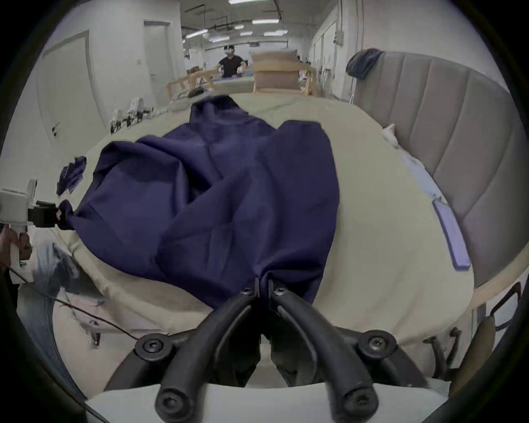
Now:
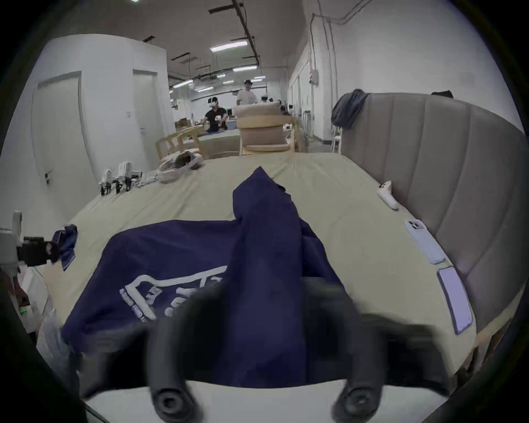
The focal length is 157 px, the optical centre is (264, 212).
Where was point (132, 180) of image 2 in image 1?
[144, 114]
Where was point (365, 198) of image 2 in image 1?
[367, 132]
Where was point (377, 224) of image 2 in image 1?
[374, 148]
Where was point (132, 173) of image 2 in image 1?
[144, 108]
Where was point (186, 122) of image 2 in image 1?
[198, 69]
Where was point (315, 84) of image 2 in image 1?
[339, 45]
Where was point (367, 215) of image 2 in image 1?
[365, 141]
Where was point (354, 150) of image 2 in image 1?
[365, 98]
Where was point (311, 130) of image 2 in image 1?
[330, 88]
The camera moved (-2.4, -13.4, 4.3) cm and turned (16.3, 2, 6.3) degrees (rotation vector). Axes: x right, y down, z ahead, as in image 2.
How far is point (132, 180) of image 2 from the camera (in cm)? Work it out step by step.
Match in image 1: (144, 114)
Lens distortion: too large to triangulate
Depth: about 79.3 cm
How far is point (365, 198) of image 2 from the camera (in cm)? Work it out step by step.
Match in image 1: (367, 132)
Lens distortion: too large to triangulate
Depth: about 44.9 cm
